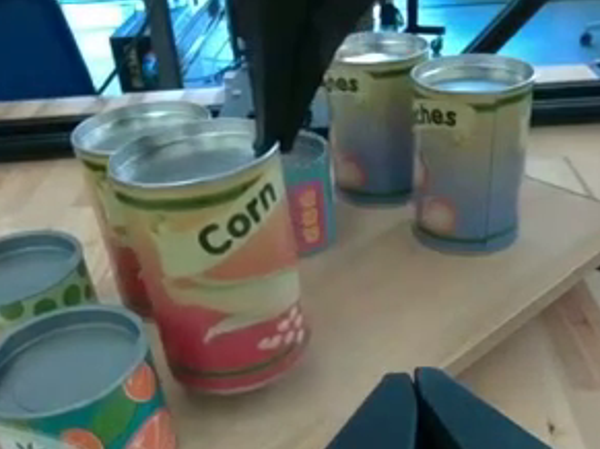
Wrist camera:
Question: how long is the corn can at (221, 266) actually, not in the image
Answer: 12.1 cm

Question: Now determine: the green-topped can at (11, 287) or the orange-label can at (73, 410), which is farther from the camera?
Answer: The green-topped can

Question: Is the corn can at (221, 266) more than 9.2 cm in width? (Y/N)
Answer: N

Question: the depth at the corn can at (221, 266)?
Answer: 26.3 cm

